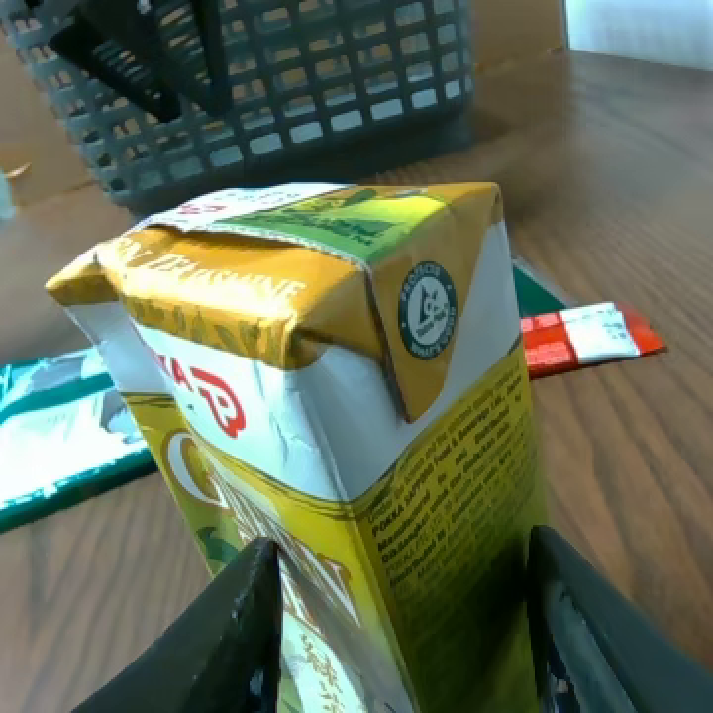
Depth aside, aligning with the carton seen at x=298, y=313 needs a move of 1 centimeter to the left and 5 centimeters up.
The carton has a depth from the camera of 6 centimeters.
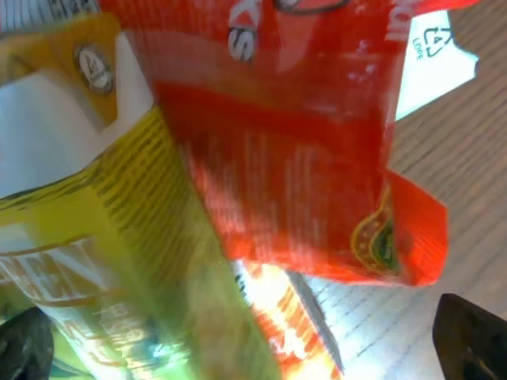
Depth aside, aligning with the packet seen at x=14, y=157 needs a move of 4 centimeters to the left and 5 centimeters up.
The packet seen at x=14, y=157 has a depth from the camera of 7 centimeters.
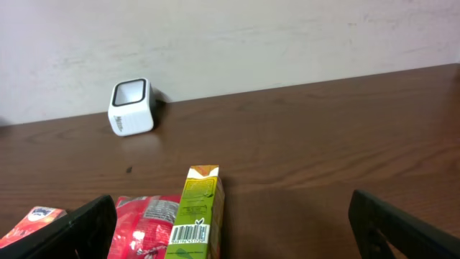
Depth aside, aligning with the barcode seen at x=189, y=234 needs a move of 4 centimeters to the left and 11 centimeters down.
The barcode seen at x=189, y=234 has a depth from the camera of 21 centimeters.
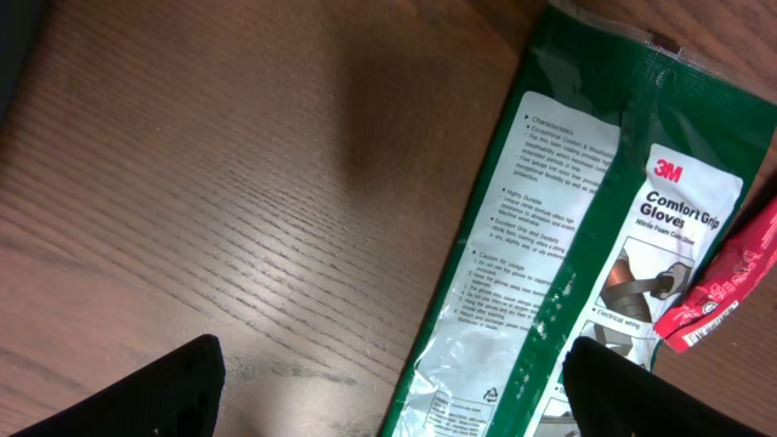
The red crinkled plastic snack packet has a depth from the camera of 20 centimeters.
